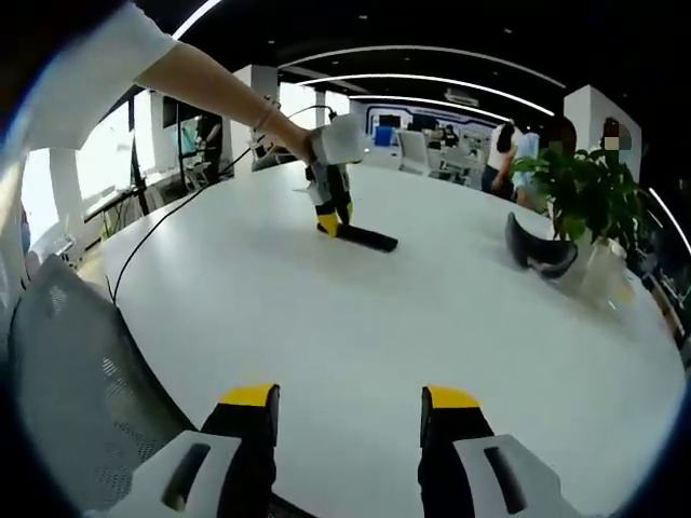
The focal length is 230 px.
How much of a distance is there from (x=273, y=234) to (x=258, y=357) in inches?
10.37

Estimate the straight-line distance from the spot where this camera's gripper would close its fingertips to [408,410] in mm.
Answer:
75

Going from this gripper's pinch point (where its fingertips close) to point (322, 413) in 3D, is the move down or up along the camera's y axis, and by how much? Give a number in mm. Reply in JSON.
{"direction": "down", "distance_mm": 55}

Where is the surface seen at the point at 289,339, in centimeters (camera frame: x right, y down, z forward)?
(-5.7, 6.4, 21.9)

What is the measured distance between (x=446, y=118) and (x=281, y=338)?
20.775 ft

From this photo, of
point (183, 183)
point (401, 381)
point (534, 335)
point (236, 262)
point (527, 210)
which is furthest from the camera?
point (183, 183)

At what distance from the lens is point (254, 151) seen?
2.90 meters

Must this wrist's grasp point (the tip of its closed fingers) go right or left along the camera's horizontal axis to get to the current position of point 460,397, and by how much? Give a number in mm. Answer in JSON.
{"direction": "right", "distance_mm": 42}

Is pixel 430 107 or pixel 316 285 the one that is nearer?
pixel 316 285

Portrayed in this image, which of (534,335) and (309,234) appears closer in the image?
(534,335)

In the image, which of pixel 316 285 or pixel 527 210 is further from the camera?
pixel 527 210

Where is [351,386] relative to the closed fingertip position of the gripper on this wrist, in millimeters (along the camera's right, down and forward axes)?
(-7, 39, 51)

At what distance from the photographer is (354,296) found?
0.28 metres

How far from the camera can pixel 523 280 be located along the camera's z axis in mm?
312

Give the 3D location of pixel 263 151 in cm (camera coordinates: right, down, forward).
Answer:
(-119.8, -182.0, 281.4)

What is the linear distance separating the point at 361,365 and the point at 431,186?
2.617ft

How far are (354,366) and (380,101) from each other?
6.68 meters

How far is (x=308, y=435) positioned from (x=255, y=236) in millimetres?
352

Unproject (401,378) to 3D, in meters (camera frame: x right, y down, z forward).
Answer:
(0.049, 0.092, 0.186)

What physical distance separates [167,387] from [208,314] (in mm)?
107

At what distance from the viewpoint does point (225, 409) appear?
72 millimetres

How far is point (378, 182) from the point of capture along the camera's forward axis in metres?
0.75

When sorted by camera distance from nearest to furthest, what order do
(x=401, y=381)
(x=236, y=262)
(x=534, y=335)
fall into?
(x=401, y=381), (x=534, y=335), (x=236, y=262)

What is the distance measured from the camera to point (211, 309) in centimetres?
24.4

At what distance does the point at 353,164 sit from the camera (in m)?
1.09

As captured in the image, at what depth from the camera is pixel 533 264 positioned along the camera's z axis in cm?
34.2

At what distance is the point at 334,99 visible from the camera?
15.605 ft
